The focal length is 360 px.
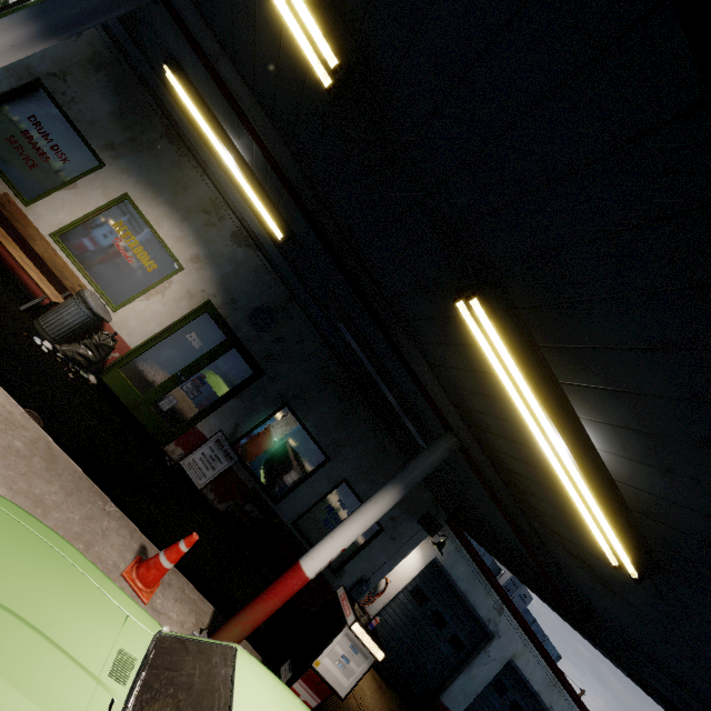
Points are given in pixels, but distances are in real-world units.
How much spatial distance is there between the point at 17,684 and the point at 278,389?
6360mm

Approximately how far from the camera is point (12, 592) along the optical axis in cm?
184

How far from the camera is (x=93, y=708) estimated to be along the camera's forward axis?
1773mm

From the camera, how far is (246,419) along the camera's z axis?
771 centimetres

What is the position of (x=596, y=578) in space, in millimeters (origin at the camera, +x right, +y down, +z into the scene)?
(2978, 2758, 4402)

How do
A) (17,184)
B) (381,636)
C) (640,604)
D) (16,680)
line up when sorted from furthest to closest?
(381,636), (17,184), (640,604), (16,680)

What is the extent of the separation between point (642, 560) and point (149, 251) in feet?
28.3

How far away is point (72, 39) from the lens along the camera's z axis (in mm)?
6551

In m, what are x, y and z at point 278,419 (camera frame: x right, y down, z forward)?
(-1.73, 1.43, 7.96)

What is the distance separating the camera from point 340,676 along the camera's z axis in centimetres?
420

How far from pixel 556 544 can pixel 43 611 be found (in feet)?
17.8

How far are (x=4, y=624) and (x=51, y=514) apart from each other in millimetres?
2210

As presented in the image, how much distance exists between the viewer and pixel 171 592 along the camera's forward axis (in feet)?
13.9

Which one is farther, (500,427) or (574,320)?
(500,427)

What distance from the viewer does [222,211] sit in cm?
740

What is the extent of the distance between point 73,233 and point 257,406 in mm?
4775

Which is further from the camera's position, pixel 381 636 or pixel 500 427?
pixel 381 636

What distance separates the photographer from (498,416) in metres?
3.82

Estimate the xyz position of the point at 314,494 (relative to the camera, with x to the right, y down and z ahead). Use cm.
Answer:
(-94, 322, 821)

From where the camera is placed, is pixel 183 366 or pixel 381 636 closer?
pixel 183 366

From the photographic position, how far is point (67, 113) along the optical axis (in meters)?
6.57

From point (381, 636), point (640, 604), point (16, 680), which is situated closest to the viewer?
point (16, 680)

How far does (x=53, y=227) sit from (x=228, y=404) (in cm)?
459
